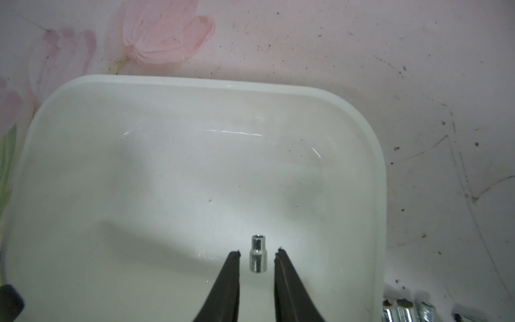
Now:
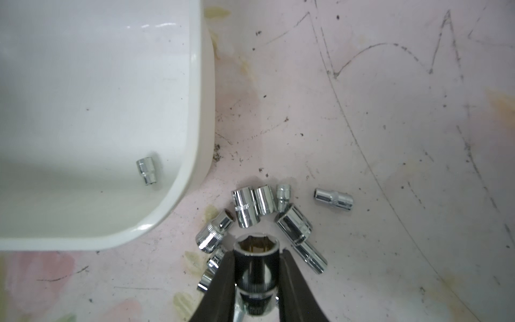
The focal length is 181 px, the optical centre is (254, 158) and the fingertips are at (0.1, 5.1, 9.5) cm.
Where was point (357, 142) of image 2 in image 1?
[497, 269]
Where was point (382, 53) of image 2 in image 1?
out of view
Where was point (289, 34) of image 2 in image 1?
[427, 154]
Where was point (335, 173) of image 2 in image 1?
[475, 297]
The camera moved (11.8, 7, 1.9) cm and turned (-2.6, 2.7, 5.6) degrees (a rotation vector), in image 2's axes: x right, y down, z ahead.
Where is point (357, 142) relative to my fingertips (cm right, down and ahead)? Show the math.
Match in image 1: (497, 269)
Lens distortion: small
With the camera's turn undone = (497, 269) rotated by (2.6, -2.7, -5.6) degrees = (478, 230)
Parallax in x = 478 − 357 = 121 px
Pixels from centre = 478 − 254 = 224 px
Depth = (focal length × move right − pixels from centre × move ahead) / parallax = (181 × 11.8 − 224 × 1.9) / 121 = (2135.8 − 425.6) / 121 = 1710.2 / 121 = 14.1 cm
Right of the camera ≈ 8.1 cm
Down from the camera ≈ -1.1 cm
Offset = (right, down, depth) − fingertips = (8.1, -1.1, 14.1) − (0.1, 5.1, 9.5) = (8.0, -6.2, 4.6) cm
Is that point where the fingertips would close? no
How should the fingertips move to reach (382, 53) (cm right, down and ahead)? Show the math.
Match in image 1: out of view, so can't triangulate
Depth ≈ 14.4 cm
Right of the camera ≈ 10.2 cm
Down from the camera ≈ -7.8 cm
Offset = (right, down, depth) − fingertips = (10.2, -7.8, 14.4) − (0.1, 5.1, 9.5) = (10.1, -12.9, 4.9) cm
Is that point where the fingertips would close? no
